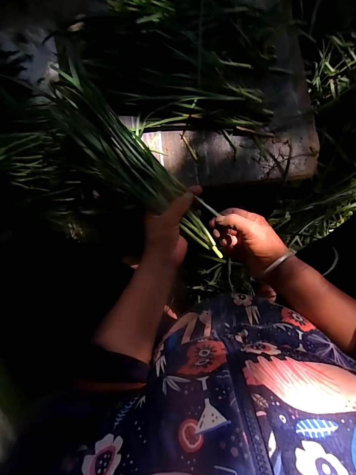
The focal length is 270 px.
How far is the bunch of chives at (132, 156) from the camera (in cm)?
40.8
